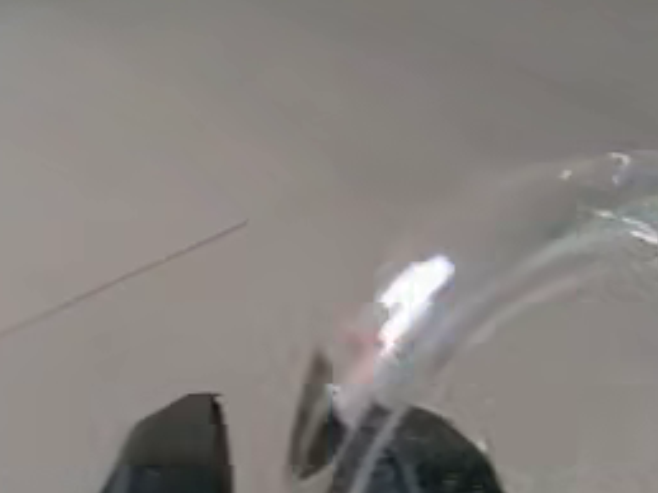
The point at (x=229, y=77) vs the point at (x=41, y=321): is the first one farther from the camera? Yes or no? Yes.
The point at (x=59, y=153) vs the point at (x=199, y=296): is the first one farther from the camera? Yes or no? Yes.
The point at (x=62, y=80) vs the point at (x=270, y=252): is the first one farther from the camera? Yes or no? Yes.
